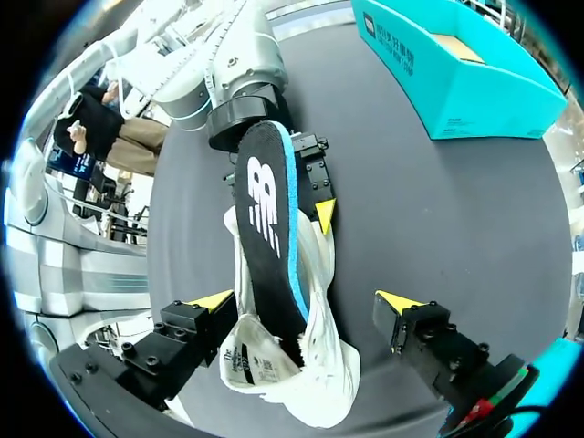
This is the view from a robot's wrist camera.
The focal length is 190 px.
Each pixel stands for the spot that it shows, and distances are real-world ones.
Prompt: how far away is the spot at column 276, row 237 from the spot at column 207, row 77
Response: 23 centimeters.

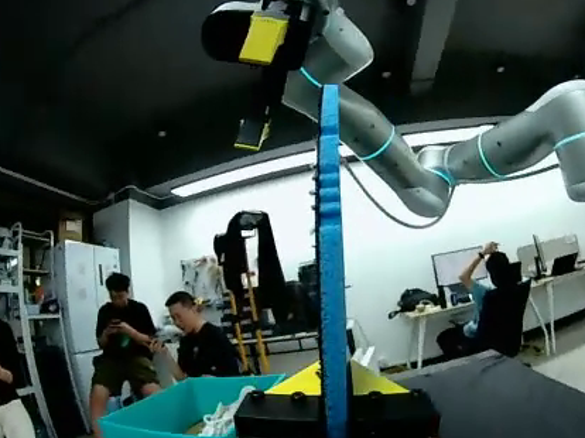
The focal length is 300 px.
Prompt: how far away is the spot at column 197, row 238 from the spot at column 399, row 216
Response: 250 centimeters.

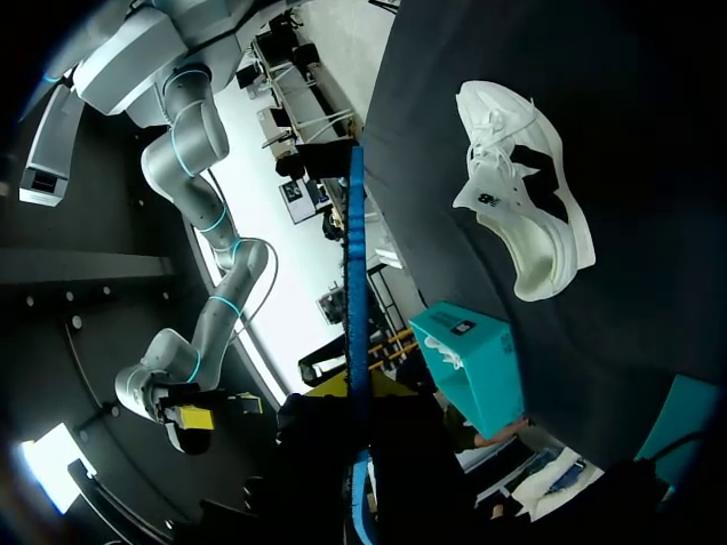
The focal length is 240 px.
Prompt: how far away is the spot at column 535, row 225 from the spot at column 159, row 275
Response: 322 centimeters.

